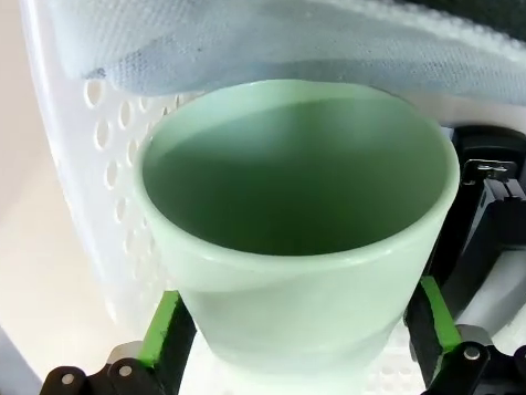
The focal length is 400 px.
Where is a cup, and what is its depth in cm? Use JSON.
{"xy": [296, 198], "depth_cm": 13.8}
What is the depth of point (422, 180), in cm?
10.7
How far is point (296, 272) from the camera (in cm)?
7.5
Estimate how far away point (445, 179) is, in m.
0.092
